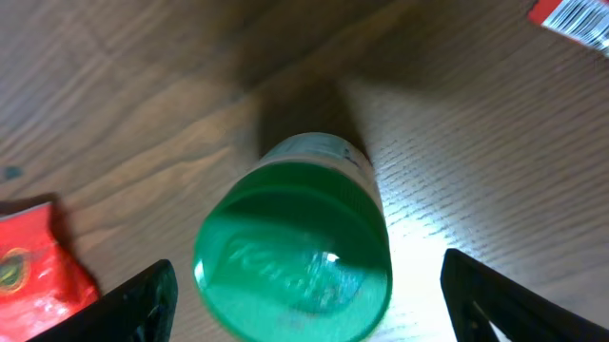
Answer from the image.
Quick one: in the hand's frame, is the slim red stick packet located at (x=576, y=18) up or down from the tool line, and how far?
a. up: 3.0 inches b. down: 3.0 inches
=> a
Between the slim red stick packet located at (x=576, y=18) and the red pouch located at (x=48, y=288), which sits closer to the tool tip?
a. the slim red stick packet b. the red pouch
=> a
